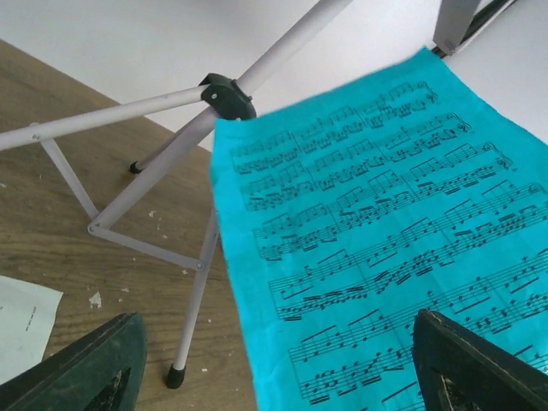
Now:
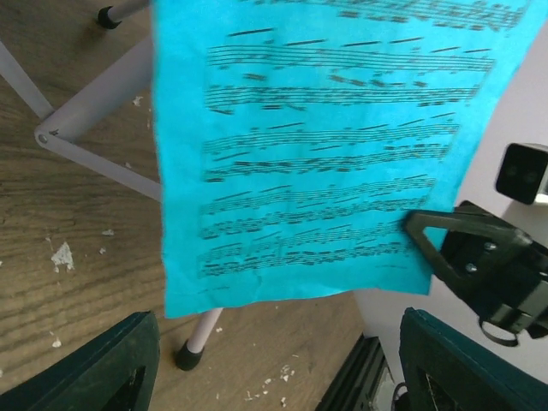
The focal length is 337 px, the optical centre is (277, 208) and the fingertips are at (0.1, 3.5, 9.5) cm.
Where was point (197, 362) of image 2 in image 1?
[181, 382]
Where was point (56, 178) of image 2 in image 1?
[96, 256]
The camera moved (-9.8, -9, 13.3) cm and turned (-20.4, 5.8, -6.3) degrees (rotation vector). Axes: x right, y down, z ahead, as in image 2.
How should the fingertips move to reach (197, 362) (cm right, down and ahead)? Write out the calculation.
Same point in image 1: (181, 382)
Lens distortion: small
With the camera's turn undone = (181, 382) rotated by (20.4, -5.8, 6.3) degrees = (144, 240)
Shift in y = 240 − 362 = -122 px
Pixels from centre = 240 − 208 = 32 px
Depth = (focal length × move down − pixels from centre × move ahead) ÷ shift = (337 × (-9) − 32 × 13.3) ÷ (-122) = (-3033 − 425.6) ÷ (-122) = -3458.6 ÷ (-122) = 28.3 cm
Right of the camera = (x − centre x) × depth ÷ focal length = (197 − 277) × 28.3 ÷ 337 = -6.7 cm
Down from the camera = (y − centre y) × depth ÷ focal length = (362 − 208) × 28.3 ÷ 337 = 12.9 cm
Offset = (right, down, depth) − fingertips = (-6.7, 12.9, 28.3) − (0.1, 3.5, 9.5) = (-6.8, 9.4, 18.8) cm
Would the fingertips close on that exact spot? no
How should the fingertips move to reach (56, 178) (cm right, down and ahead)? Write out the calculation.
Same point in image 1: (96, 256)
Lens distortion: small
With the camera's turn undone = (96, 256) rotated by (20.4, -5.8, 6.3) degrees = (46, 110)
Shift in y = 110 − 178 = -68 px
Pixels from centre = 110 − 208 = -98 px
Depth = (focal length × move down − pixels from centre × move ahead) ÷ shift = (337 × (-9) − (-98) × 13.3) ÷ (-68) = (-3033 − (-1303.4)) ÷ (-68) = -1729.6 ÷ (-68) = 25.4 cm
Right of the camera ≈ -16.9 cm
Down from the camera ≈ -2.3 cm
Offset = (right, down, depth) − fingertips = (-16.9, -2.3, 25.4) − (0.1, 3.5, 9.5) = (-17.0, -5.8, 15.9) cm
Would the fingertips close on that exact spot? no
